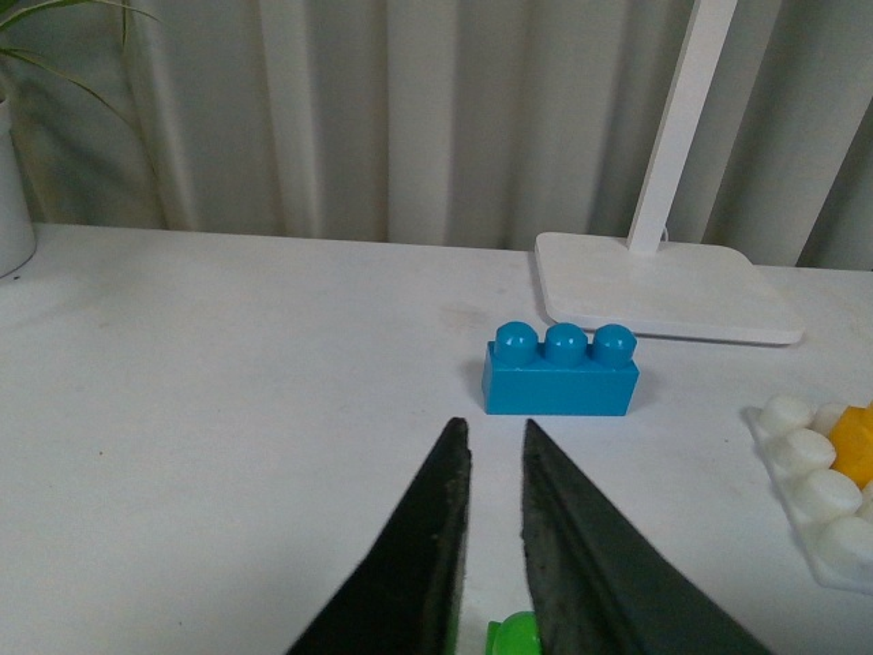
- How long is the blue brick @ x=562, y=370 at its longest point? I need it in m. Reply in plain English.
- Maybe 0.100 m.
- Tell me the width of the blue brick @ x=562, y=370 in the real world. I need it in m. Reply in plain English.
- About 0.063 m across.
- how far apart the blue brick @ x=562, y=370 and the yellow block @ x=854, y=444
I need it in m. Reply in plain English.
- Roughly 0.172 m in a straight line.
